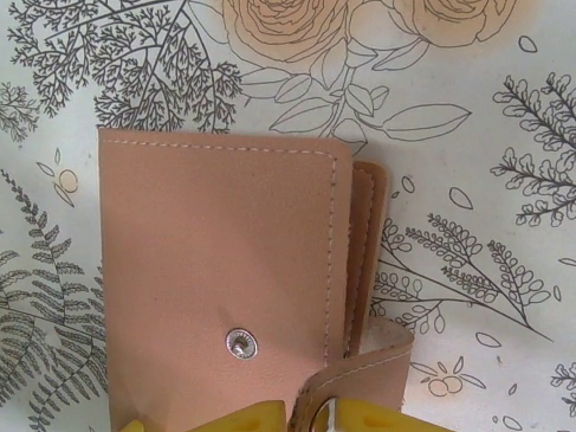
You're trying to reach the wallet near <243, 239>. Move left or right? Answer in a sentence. From the hand's current position, the wallet near <243, 239> is to the left.
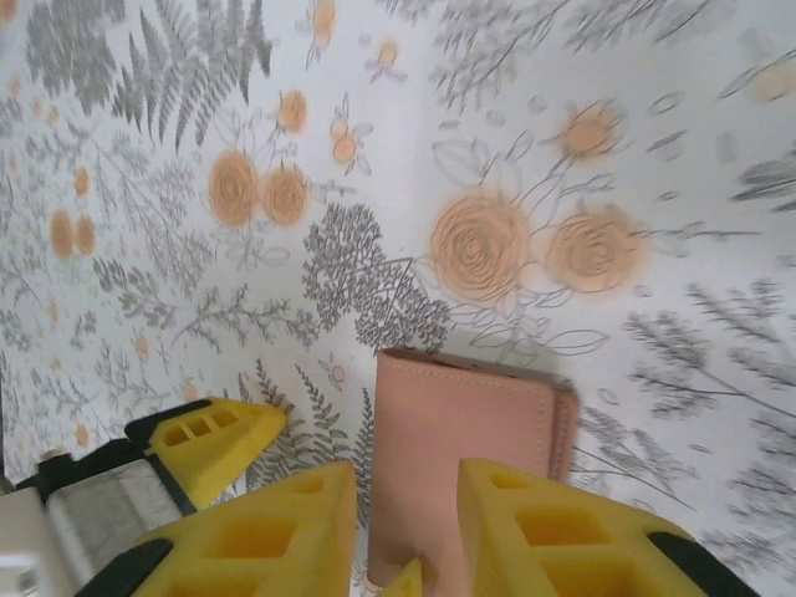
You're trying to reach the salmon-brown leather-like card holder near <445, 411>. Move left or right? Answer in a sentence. From the hand's current position, the salmon-brown leather-like card holder near <445, 411> is to the right.
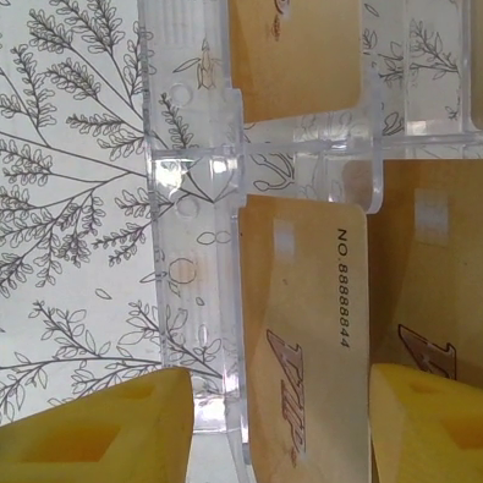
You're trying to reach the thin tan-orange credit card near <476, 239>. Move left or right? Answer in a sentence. From the hand's current position, the thin tan-orange credit card near <476, 239> is to the right.
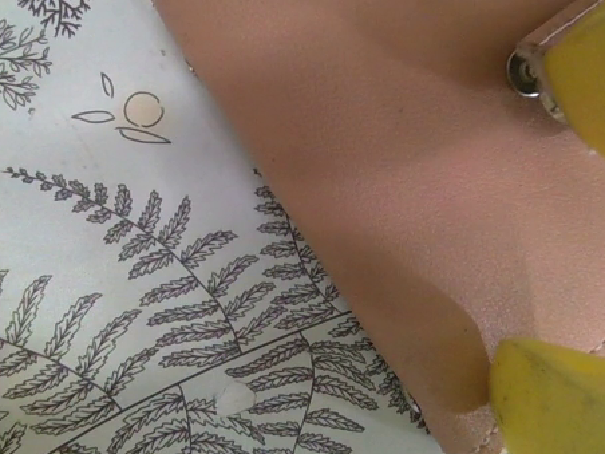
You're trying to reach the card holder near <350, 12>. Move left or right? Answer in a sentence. From the hand's current position, the card holder near <350, 12> is to the right.
